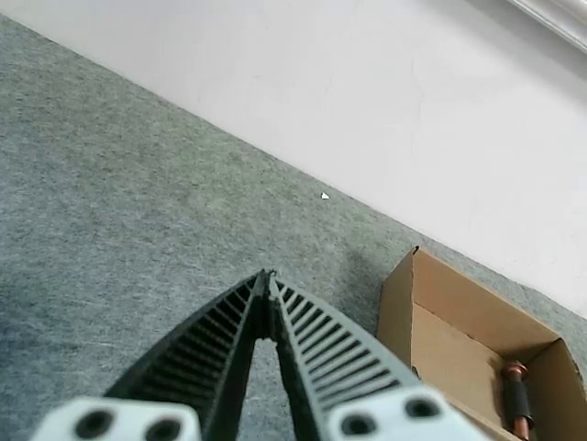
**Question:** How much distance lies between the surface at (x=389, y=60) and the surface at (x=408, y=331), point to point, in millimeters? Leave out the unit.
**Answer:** 269

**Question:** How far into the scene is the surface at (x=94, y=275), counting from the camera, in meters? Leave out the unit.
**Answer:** 0.247

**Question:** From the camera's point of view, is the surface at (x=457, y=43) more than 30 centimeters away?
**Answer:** yes

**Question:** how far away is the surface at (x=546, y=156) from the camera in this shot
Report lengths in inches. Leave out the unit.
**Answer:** 17.4

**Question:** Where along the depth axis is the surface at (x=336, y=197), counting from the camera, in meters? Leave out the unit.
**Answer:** 0.470

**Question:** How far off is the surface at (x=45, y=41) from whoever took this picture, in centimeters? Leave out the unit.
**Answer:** 42.4

